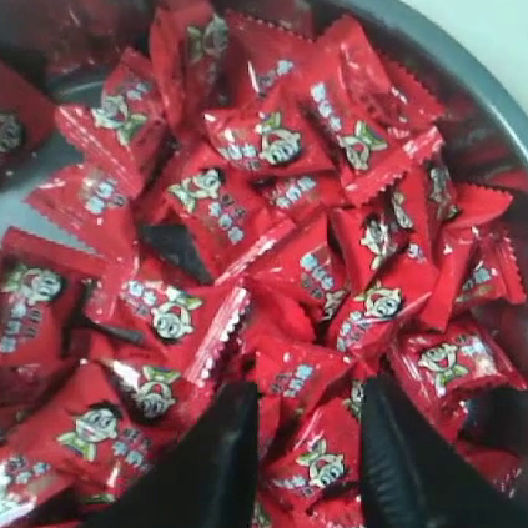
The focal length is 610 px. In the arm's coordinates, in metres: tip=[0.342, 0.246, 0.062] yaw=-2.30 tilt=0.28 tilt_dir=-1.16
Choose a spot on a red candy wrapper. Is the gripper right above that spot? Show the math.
Red candy wrapper: at (321, 459)
Spot straight below the gripper: (286, 350)
Offset right in the picture: about 0.011 m
Offset up in the picture: about -0.035 m
Picture right, in the arm's axes = (cos(yaw), sin(yaw)) = (cos(-2.30), sin(-2.30)) = (-0.666, -0.746)
Picture up, in the arm's axes = (-sin(yaw), cos(yaw)) = (0.746, -0.666)
Move = offset right * picture right + offset up * picture up = 0.011 * (-0.666, -0.746) + (-0.035) * (0.746, -0.666) = (-0.033, 0.015) m
New position = tip + move = (0.342, 0.246) + (-0.033, 0.015) = (0.309, 0.261) m
Distance to move = sqrt((-0.033)^2 + 0.015^2) = 0.036 m
Lined up (within 0.02 m)? 0.036 >= 0.02, so no
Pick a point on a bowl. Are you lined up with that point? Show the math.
Bowl: at (58, 31)
Spot straight below the gripper: (286, 350)
Offset right in the picture: about -0.061 m
Offset up in the picture: about 0.085 m
Picture right, in the arm's axes = (cos(yaw), sin(yaw)) = (cos(-2.30), sin(-2.30)) = (-0.666, -0.746)
Picture up, in the arm's axes = (-sin(yaw), cos(yaw)) = (0.746, -0.666)
Move = offset right * picture right + offset up * picture up = -0.061 * (-0.666, -0.746) + 0.085 * (0.746, -0.666) = (0.104, -0.011) m
New position = tip + move = (0.342, 0.246) + (0.104, -0.011) = (0.446, 0.235) m
Distance to move = sqrt(0.104^2 + (-0.011)^2) = 0.105 m
Lined up (within 0.02 m)? 0.105 >= 0.02, so no
